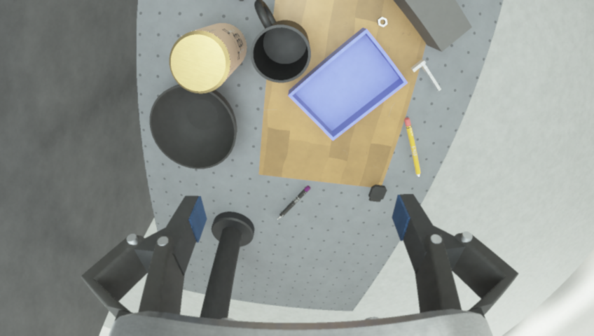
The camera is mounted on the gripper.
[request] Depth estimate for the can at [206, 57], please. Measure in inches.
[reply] 10.9 inches
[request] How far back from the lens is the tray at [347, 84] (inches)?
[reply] 15.7 inches
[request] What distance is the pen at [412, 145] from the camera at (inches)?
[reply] 17.6 inches
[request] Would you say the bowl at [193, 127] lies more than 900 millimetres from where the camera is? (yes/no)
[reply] no
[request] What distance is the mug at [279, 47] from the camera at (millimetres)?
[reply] 369 millimetres
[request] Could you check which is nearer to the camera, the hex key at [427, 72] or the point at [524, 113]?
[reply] the hex key at [427, 72]
